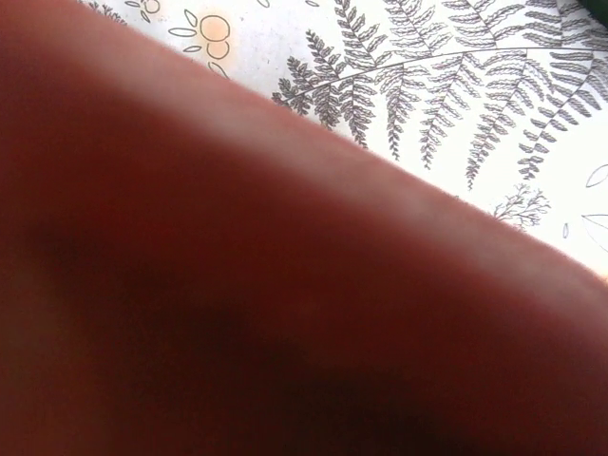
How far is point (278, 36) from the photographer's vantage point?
6.01 inches

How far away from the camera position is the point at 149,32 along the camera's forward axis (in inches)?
5.94

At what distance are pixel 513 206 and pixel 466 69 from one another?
0.180 feet

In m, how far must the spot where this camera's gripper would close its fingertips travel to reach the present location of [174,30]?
0.103

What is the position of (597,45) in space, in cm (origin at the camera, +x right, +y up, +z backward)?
(11.1, 6.9, -15.7)

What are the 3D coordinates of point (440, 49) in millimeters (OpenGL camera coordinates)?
(51, 67, -155)

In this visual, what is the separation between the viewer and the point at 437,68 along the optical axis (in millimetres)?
155

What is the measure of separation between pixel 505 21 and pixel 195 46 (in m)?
0.117

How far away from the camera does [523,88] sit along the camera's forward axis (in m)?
0.157

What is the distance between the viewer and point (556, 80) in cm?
15.7

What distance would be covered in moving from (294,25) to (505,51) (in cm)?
8.0

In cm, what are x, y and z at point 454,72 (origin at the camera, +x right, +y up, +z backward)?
(5.6, 5.8, -15.6)

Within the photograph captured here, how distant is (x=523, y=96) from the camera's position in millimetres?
157

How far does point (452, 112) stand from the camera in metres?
0.156

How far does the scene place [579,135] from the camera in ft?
0.520

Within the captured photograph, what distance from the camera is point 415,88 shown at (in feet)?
0.510

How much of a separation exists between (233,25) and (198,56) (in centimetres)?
1.7

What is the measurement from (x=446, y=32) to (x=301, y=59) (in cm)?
5.5

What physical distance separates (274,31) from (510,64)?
90mm
